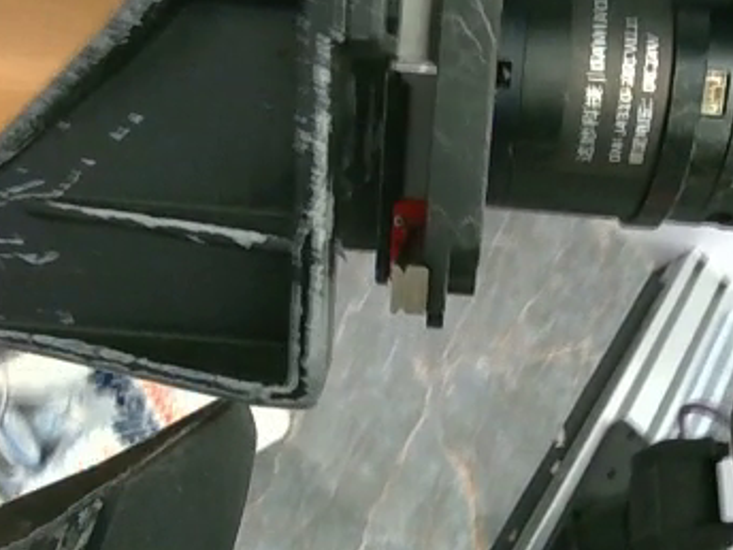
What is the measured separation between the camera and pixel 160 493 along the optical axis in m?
0.11

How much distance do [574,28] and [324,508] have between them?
40.6 centimetres

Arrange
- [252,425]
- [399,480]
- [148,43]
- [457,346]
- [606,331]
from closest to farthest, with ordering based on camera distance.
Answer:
[148,43] → [252,425] → [399,480] → [457,346] → [606,331]

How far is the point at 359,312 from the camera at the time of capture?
22.51 inches

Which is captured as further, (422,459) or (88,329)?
(422,459)

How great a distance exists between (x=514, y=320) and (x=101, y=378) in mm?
297

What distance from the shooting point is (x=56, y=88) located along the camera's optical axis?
0.13m

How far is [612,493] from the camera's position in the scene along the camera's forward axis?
0.58 metres

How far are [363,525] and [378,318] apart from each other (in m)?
0.14

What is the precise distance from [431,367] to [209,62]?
46.1 cm

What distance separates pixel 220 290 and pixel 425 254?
3.7 centimetres

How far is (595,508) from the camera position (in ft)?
1.78

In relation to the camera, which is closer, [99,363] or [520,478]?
[99,363]

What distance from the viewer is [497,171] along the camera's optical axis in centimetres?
15.9

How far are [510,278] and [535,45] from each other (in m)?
0.50

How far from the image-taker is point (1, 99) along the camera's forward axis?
1.710ft

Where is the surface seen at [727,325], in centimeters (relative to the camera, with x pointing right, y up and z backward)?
(32.7, -4.5, -71.7)

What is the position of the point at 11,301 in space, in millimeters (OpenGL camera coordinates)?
(-56, -4, -144)

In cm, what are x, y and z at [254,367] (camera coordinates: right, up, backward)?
(-1.6, -1.4, -13.0)

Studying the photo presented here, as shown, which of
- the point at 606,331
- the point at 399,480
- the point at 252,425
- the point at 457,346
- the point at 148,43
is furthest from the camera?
the point at 606,331

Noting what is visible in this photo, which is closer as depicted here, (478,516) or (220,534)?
(220,534)

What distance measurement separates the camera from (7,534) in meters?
0.09

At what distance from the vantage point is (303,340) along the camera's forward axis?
0.13 metres
